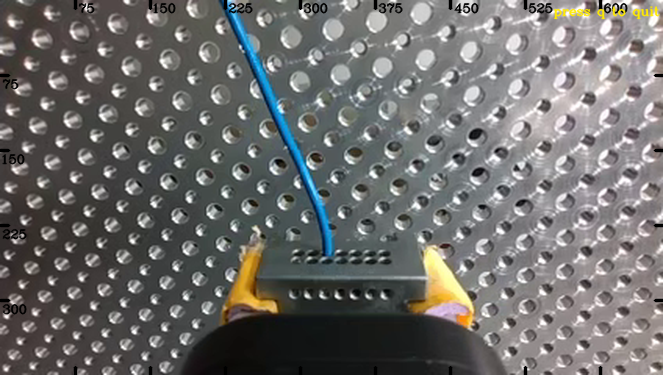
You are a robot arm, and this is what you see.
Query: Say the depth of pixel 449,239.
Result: 9.9 inches.
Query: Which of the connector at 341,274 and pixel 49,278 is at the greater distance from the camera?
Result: Pixel 49,278.
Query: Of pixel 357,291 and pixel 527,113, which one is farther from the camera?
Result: Pixel 527,113.
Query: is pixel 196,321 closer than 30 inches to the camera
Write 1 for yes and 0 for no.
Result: 1
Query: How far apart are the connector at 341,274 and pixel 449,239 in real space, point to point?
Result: 5.6 inches.
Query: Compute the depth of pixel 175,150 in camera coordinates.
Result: 9.6 inches.
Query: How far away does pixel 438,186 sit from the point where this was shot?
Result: 9.5 inches.
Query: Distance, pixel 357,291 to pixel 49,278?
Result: 9.4 inches.
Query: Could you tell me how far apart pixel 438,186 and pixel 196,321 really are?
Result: 6.6 inches.
